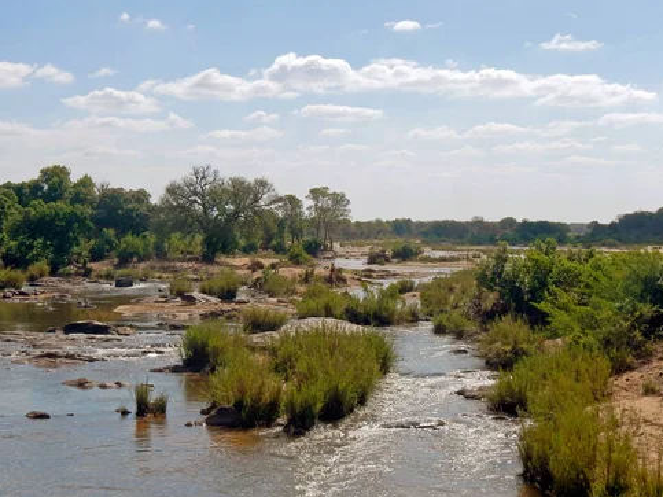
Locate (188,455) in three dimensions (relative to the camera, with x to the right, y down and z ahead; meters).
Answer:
(-2.54, 3.67, 13.71)

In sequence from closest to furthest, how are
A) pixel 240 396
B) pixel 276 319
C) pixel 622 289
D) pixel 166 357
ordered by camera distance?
pixel 240 396, pixel 622 289, pixel 166 357, pixel 276 319

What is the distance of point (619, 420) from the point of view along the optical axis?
43.6 ft

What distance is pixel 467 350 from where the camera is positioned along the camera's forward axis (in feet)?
81.6

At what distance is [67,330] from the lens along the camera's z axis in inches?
1165

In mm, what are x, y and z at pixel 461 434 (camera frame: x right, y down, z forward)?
(2484, 3545, 14761)

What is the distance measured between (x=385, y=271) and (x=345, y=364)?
53247 millimetres

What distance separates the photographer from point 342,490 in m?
11.8

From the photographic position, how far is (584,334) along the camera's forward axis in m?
18.9

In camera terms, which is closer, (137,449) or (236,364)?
(137,449)

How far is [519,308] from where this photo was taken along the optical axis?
2744cm

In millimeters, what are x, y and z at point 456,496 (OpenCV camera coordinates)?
(1853, 3676, 11488)

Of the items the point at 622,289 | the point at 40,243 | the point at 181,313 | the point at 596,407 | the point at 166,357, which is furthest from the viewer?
the point at 40,243

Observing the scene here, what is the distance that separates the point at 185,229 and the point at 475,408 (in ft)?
189

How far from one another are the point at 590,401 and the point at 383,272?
53921 mm

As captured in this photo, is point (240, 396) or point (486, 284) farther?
point (486, 284)

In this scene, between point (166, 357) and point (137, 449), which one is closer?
point (137, 449)

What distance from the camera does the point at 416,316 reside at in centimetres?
3375

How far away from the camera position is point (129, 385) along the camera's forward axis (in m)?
19.9

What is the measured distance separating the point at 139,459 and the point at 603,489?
774cm

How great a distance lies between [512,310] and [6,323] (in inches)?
821

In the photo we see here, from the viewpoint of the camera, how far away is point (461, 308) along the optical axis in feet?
104

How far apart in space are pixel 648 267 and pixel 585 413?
8.73m
